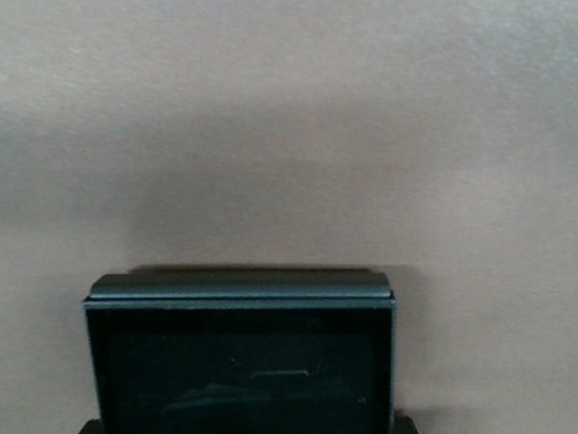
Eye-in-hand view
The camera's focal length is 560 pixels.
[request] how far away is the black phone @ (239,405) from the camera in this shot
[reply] 126 mm
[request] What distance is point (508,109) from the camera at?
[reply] 125 mm
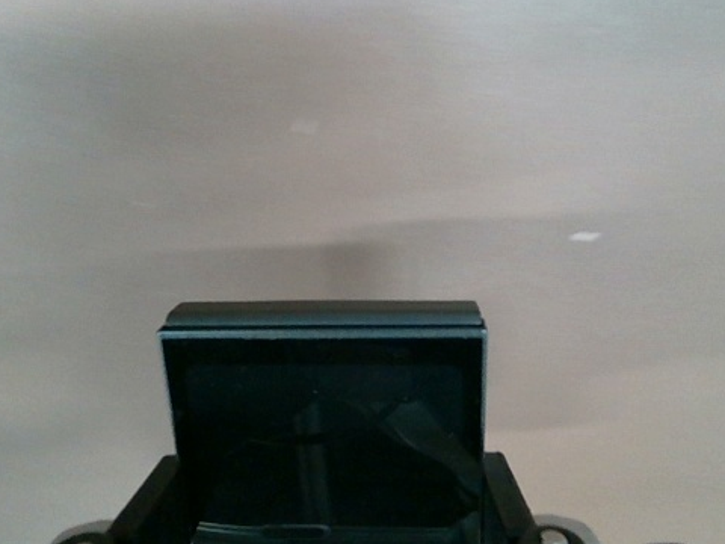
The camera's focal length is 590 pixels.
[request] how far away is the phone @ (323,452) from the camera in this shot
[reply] 131 mm
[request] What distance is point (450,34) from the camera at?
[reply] 168 mm
